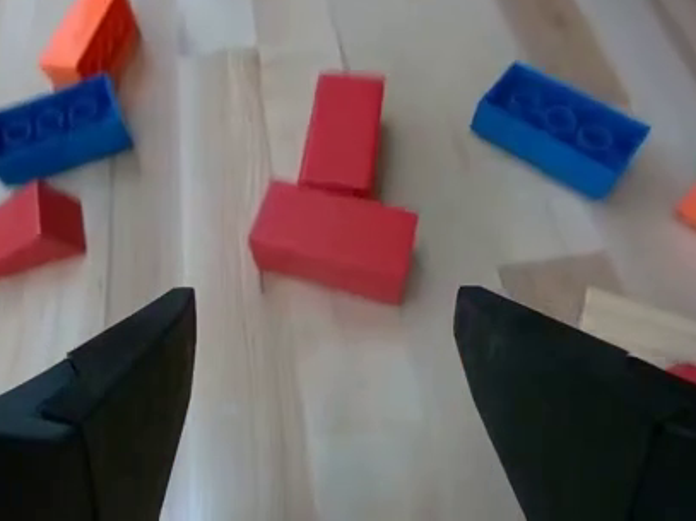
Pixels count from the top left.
For the slowest grab of the red wedge, should the gripper parked at the left or right edge of the picture be used?
A) left
B) right
B) right
From the camera's view, does the red wedge add to the count of things on the gripper's left side?
A) yes
B) no
A) yes
Cutting away the image from the bottom up, is the orange block at [91, 31] gone before the red wedge?
A) no
B) yes
A) no
